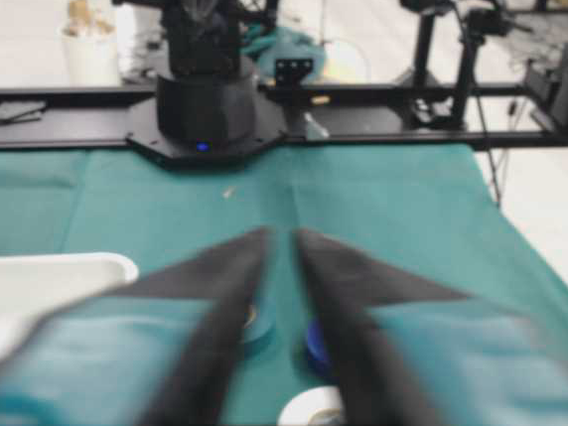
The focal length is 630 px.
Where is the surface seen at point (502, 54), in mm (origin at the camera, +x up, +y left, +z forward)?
(904, -1244, 3621)

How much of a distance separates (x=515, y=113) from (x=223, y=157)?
53.5 cm

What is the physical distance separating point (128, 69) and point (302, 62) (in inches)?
86.63

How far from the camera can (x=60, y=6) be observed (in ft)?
13.147

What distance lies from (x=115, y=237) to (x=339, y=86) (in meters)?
0.476

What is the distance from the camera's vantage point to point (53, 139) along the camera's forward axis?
2.682 ft

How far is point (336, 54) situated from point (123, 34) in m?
1.139

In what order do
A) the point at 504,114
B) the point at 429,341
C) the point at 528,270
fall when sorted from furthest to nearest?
the point at 504,114 → the point at 528,270 → the point at 429,341

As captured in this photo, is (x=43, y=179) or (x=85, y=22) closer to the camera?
(x=43, y=179)

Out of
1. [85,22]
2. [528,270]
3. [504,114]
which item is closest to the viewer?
[528,270]

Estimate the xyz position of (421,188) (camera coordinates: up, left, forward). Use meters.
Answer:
(0.029, -0.163, 0.753)

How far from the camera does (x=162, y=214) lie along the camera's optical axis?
68.2cm

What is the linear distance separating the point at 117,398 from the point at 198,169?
69.0 cm

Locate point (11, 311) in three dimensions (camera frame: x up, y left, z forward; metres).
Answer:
(-0.085, 0.237, 0.542)

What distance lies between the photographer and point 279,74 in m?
0.985

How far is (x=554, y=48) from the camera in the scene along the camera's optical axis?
370.1 centimetres

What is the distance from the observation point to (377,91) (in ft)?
3.209

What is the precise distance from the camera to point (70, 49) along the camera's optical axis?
8.886 feet

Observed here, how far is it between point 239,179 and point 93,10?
253.5 centimetres

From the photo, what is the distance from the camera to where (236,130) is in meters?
0.793

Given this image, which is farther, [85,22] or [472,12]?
[85,22]

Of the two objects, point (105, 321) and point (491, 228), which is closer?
point (105, 321)

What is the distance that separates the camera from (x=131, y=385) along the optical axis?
8.9cm
